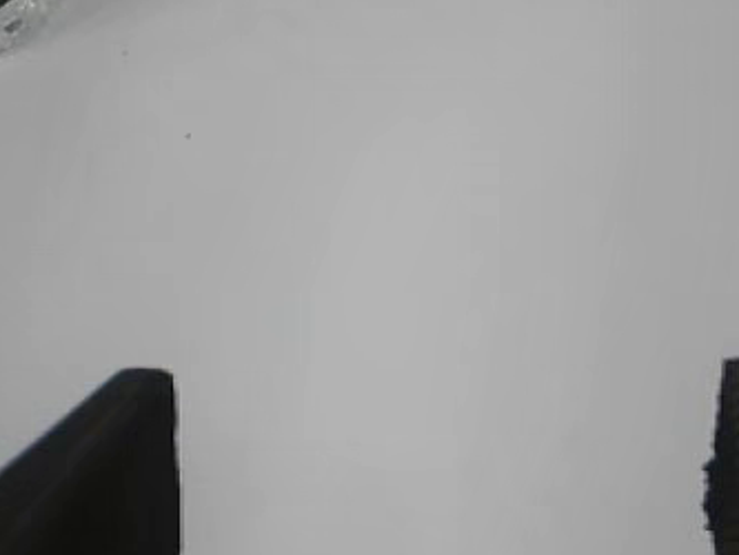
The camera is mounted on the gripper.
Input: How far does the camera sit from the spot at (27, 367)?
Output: 39.3 centimetres.
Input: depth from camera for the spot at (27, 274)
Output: 41.6 centimetres.
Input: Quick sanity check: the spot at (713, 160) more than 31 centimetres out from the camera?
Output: Yes.
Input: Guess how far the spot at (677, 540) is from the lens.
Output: 34.7 centimetres.
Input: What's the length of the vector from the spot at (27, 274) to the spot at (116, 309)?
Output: 3.8 centimetres.
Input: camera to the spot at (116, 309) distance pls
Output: 40.5 centimetres.
